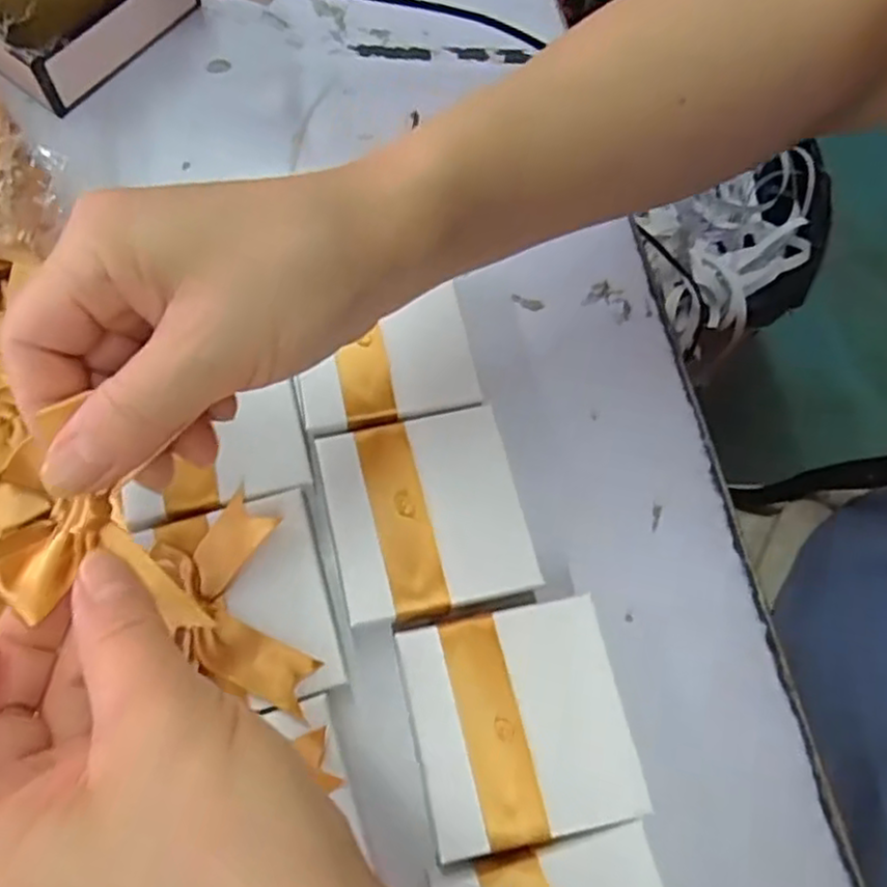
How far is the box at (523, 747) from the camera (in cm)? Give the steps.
Edges: (496, 613), (546, 844)
Actual size ≈ 8.2 cm
Size in pixels = √((546 - 496)² + (844 - 613)²) = 236 px
Focal length ≈ 730 px
Depth = focal length × actual size / size in pixels = 730 × 8.2 / 236 = 25.4 cm
